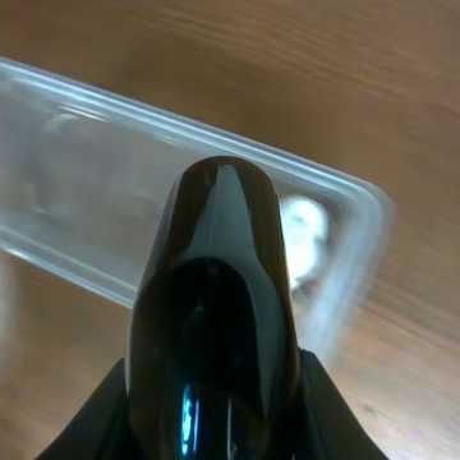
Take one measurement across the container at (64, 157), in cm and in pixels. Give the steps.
Actual size ≈ 18.2 cm
Edge pixels: (121, 303), (183, 118)
Size in pixels = sqrt((183 - 121)^2 + (303 - 118)^2) = 195 px
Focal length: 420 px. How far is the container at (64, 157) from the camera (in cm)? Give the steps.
Distance = focal length * actual size / size in pixels = 420 * 18.2 / 195 = 39.2 cm
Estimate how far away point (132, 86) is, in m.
0.386
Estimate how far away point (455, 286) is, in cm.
32.8
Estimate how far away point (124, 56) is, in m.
0.387
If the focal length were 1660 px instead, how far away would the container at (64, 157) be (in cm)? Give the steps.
Distance = focal length * actual size / size in pixels = 1660 * 18.2 / 195 = 154.9 cm
